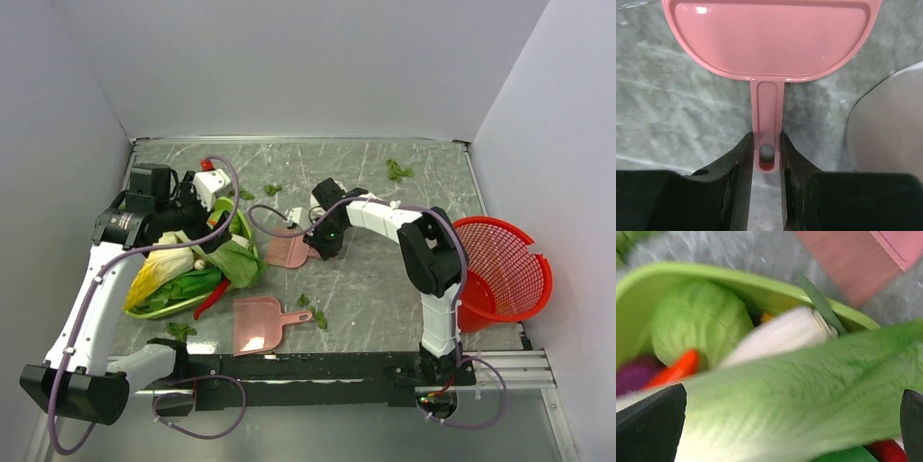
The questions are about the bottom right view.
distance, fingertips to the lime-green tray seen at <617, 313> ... 260 millimeters
